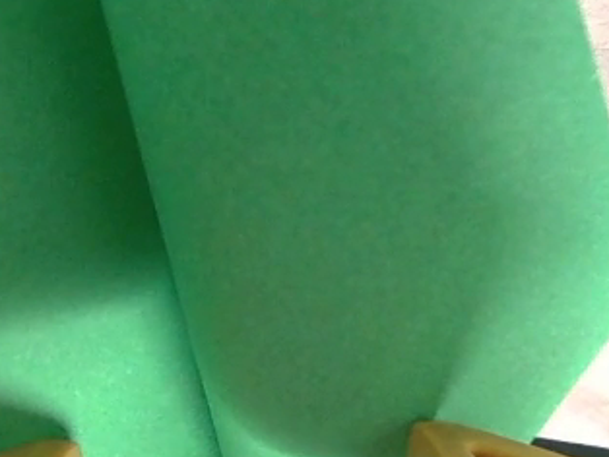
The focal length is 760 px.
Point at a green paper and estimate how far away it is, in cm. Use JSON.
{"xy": [379, 148], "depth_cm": 7.6}
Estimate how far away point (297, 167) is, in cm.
7.7
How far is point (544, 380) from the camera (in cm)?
9.4
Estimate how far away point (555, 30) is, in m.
0.075
